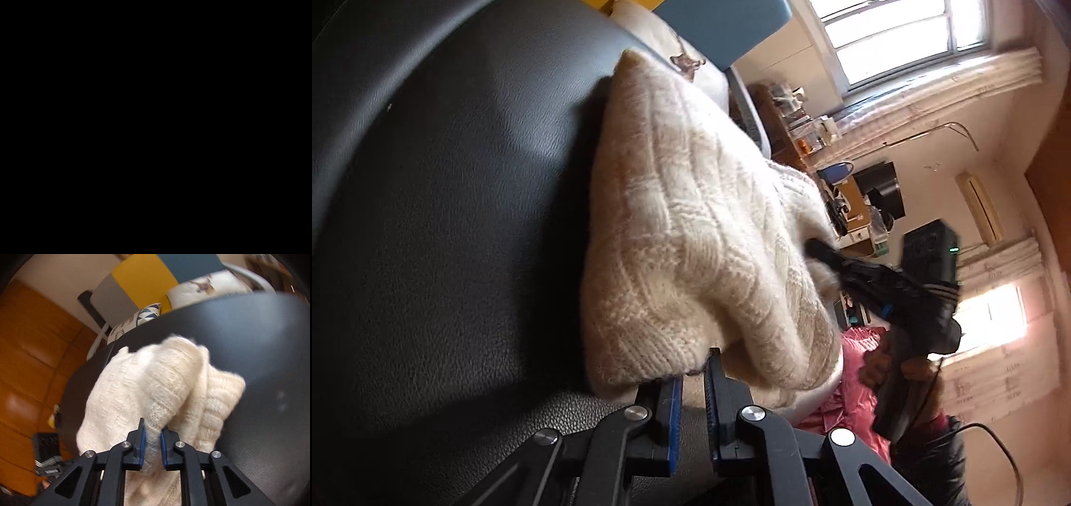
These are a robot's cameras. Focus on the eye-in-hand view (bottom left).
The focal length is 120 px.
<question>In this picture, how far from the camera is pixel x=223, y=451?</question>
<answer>Roughly 11.9 centimeters from the viewpoint.</answer>
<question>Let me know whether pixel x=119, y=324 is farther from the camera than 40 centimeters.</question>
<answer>yes</answer>
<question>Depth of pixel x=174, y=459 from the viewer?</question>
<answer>Roughly 6.9 centimeters.</answer>
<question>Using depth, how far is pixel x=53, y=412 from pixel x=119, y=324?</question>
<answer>Estimated: 111.5 centimeters.</answer>
